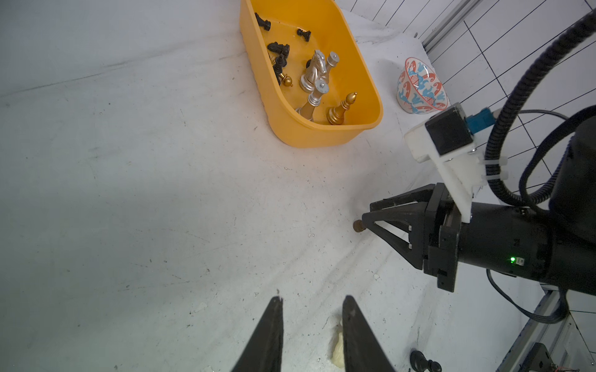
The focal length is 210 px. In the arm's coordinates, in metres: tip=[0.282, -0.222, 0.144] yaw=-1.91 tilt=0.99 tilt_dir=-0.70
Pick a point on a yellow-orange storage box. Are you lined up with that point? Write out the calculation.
Yellow-orange storage box: at (309, 135)
Going straight down, the gripper lands at: (244, 297)
Offset right in the image ≈ 0.045 m
Offset up in the image ≈ 0.160 m
Image right, in the arm's axes = (cos(yaw), sin(yaw)) = (cos(-1.91), sin(-1.91)) = (-0.333, -0.943)
Image up, in the arm's axes = (-sin(yaw), cos(yaw)) = (0.943, -0.333)
Move = offset right · image right + offset up · image up = 0.045 · (-0.333, -0.943) + 0.160 · (0.943, -0.333) = (0.136, -0.096) m
Goal = tip + move = (0.282, -0.222) + (0.136, -0.096) = (0.418, -0.318) m
Distance to move = √(0.136² + (-0.096)²) = 0.166 m
Lined up (within 0.02 m)? 0.166 ≥ 0.02, so no
